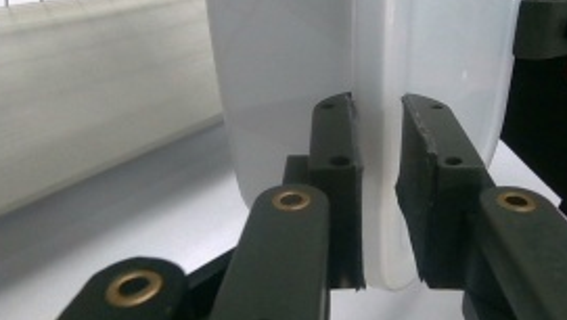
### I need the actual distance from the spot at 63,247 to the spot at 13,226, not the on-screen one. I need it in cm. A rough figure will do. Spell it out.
three centimetres

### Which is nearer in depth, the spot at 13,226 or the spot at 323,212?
the spot at 323,212

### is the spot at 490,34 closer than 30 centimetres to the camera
yes

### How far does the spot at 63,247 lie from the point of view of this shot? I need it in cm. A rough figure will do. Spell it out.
thirty centimetres

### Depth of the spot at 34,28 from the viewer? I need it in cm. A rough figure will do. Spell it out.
thirty-seven centimetres

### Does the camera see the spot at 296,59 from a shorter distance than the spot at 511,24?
yes

